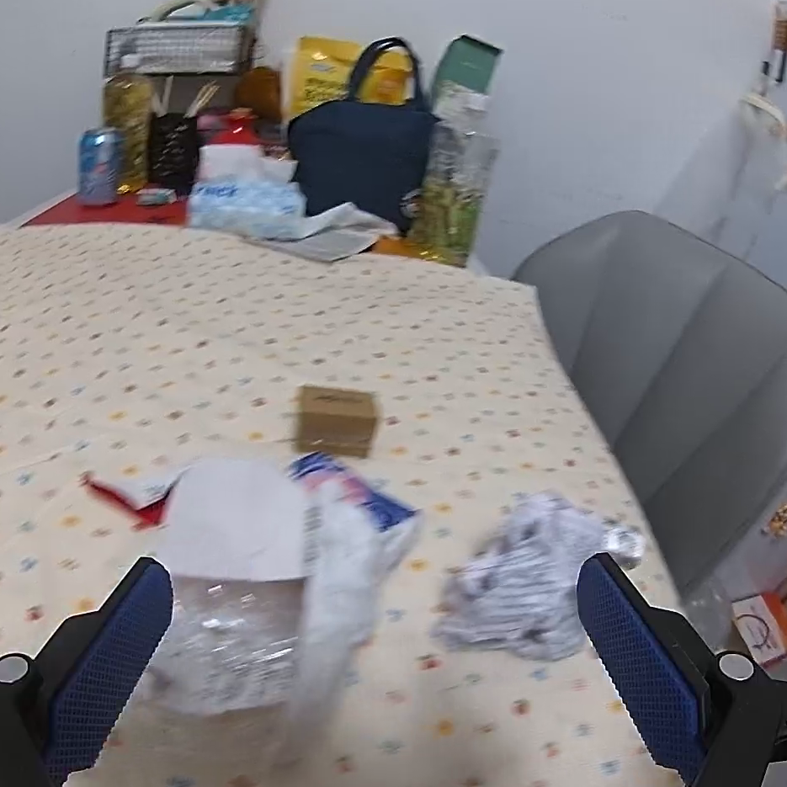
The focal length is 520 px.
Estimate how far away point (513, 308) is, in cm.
58.2
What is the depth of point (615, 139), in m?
0.925
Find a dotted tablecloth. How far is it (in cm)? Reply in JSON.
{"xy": [120, 316], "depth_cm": 38.6}
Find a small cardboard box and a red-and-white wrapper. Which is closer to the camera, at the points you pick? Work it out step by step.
Small cardboard box: at (337, 422), depth ≈ 29.3 cm
Red-and-white wrapper: at (129, 497), depth ≈ 24.3 cm
Depths: 24.3 < 29.3
Answer: red-and-white wrapper
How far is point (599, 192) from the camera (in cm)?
100.2
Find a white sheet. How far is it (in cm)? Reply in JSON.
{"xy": [237, 523], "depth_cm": 17.3}
